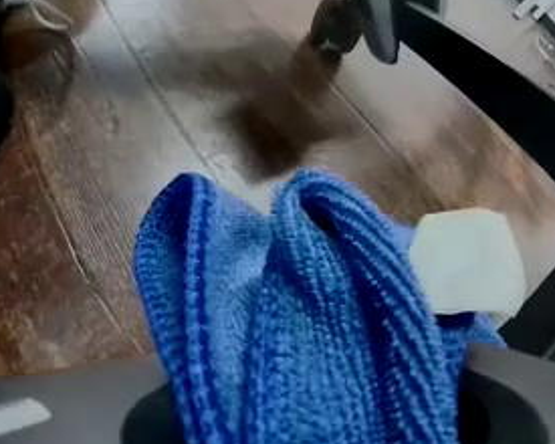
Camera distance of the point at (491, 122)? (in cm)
38.5 centimeters
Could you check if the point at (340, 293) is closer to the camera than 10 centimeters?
yes
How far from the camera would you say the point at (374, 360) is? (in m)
0.068 meters
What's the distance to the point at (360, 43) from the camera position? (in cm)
34.6 centimeters
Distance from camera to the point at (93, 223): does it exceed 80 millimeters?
yes
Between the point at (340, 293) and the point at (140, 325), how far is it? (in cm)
13.6 centimeters
